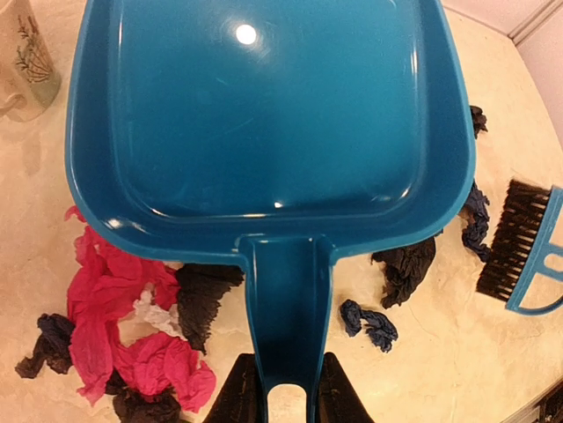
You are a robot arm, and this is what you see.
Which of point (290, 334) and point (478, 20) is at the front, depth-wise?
point (290, 334)
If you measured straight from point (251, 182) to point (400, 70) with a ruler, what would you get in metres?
approximately 0.065 m
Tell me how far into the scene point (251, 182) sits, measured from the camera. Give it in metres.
approximately 0.095 m
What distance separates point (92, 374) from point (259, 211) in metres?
approximately 0.201 m
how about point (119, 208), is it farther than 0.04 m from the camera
yes
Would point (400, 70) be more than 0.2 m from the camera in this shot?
no
